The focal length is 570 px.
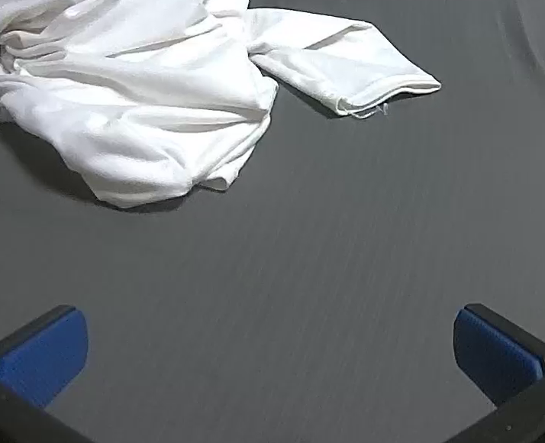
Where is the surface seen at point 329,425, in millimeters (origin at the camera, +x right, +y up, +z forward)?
(26, -94, 252)

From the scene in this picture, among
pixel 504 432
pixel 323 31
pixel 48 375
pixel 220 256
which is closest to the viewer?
pixel 504 432

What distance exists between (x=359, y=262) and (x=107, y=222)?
152 mm

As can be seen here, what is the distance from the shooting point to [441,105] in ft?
1.377

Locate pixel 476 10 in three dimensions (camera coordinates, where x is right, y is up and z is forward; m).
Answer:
(0.210, 0.213, 0.530)

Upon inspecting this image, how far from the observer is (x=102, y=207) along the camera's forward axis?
0.346 metres

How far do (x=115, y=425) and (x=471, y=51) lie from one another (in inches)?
16.49

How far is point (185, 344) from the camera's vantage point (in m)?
0.282

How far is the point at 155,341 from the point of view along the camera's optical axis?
28.3 centimetres

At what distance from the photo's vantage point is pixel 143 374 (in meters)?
0.269

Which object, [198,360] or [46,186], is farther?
[46,186]

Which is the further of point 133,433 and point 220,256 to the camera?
point 220,256

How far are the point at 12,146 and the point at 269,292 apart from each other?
226 millimetres

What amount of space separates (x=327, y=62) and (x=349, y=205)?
149mm

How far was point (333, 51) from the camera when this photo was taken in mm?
460

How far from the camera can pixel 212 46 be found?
0.400 metres

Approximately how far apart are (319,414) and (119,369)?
100 millimetres

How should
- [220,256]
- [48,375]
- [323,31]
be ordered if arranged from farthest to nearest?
[323,31], [220,256], [48,375]

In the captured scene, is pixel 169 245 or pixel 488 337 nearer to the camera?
pixel 488 337

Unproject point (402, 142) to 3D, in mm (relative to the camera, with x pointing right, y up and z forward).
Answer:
(91, 54, 388)

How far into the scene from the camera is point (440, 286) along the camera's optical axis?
30.5 cm

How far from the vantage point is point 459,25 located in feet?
1.658

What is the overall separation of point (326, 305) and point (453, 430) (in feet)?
0.307
